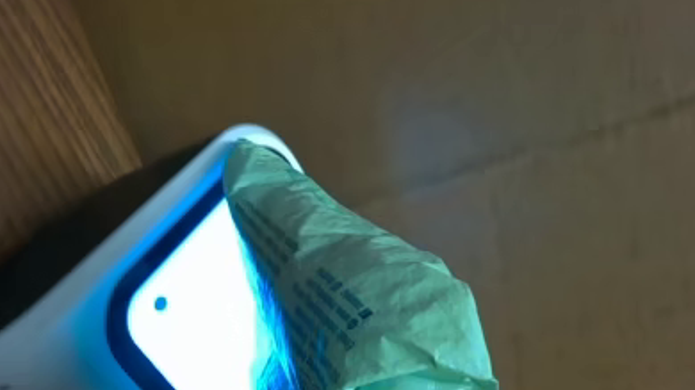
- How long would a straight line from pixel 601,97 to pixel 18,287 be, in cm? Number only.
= 19.7
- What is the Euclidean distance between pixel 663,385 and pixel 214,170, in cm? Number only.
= 19.5
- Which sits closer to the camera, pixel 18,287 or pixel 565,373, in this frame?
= pixel 18,287
